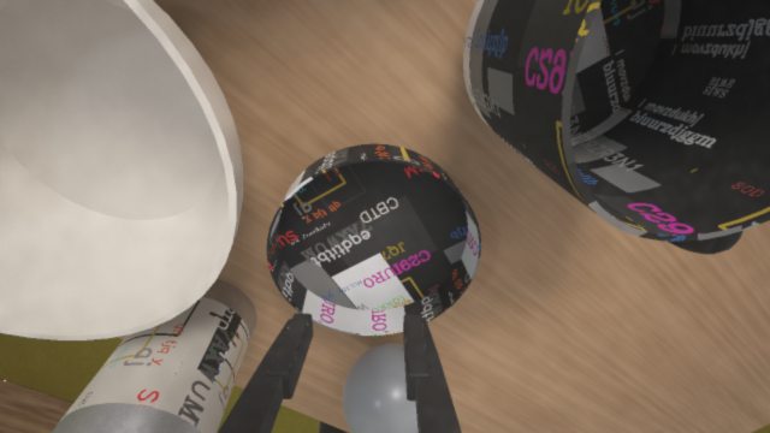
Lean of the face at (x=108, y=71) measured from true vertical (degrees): 90°
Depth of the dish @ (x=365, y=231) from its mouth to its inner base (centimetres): 1.7 centimeters
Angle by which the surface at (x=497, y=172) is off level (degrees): 0°
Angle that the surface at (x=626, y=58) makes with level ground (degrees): 0°
